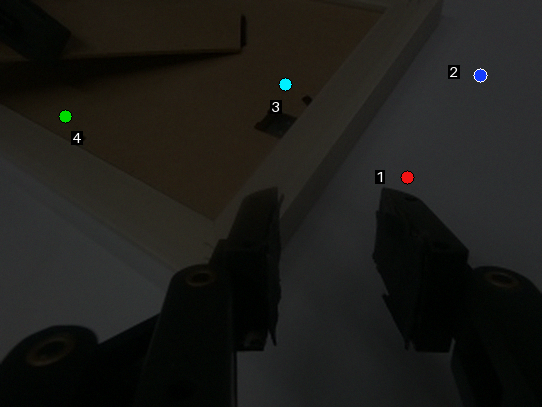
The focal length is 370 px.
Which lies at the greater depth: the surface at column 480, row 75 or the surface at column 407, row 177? The surface at column 480, row 75 sits farther back.
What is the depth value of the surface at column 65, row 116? Estimated at 20.8 centimeters.
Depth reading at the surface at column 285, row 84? Around 18.7 centimeters.
